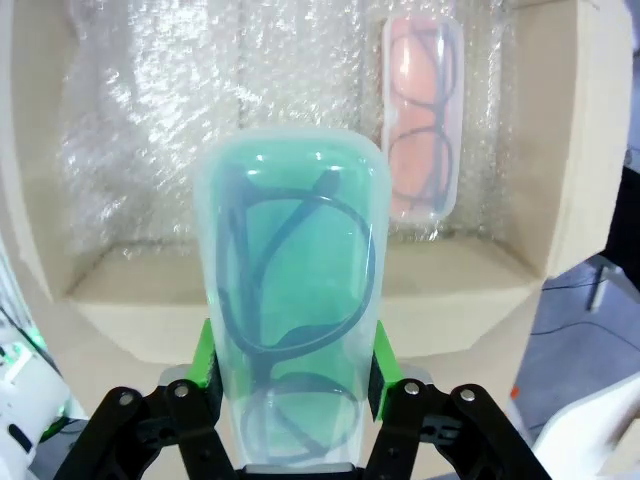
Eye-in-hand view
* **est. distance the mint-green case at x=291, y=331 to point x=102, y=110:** 0.237 m
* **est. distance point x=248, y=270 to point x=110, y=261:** 0.217 m
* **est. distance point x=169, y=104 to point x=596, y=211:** 0.355 m
